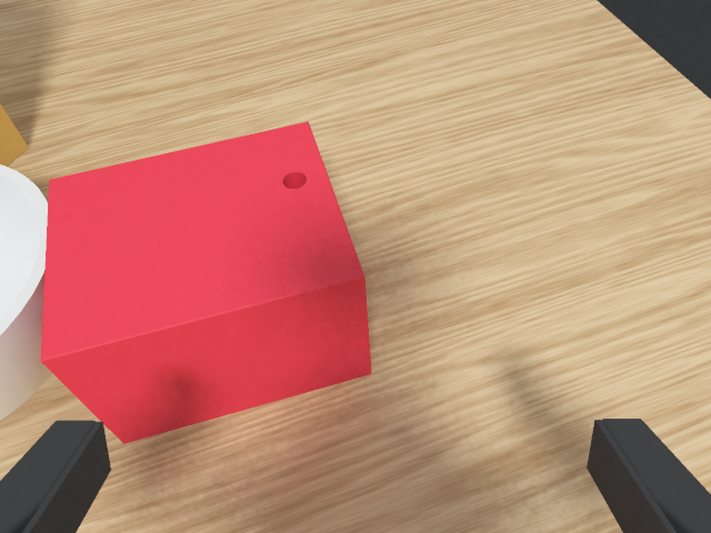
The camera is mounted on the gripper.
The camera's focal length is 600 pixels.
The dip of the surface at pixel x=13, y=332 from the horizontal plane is 85°.
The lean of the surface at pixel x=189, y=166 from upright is 90°.
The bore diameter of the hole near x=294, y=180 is 8 millimeters.
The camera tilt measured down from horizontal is 53°.
